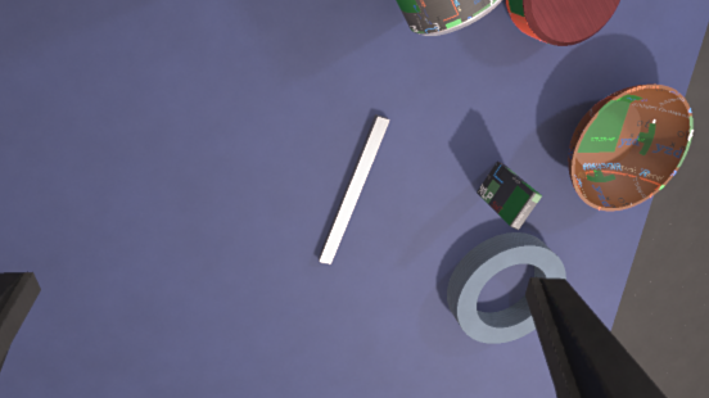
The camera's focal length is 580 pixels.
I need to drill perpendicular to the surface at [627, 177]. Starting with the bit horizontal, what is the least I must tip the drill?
39°
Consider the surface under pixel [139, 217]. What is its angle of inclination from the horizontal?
0°
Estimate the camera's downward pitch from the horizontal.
57°
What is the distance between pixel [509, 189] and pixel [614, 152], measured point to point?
13 centimeters
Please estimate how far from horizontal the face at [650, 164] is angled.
54°
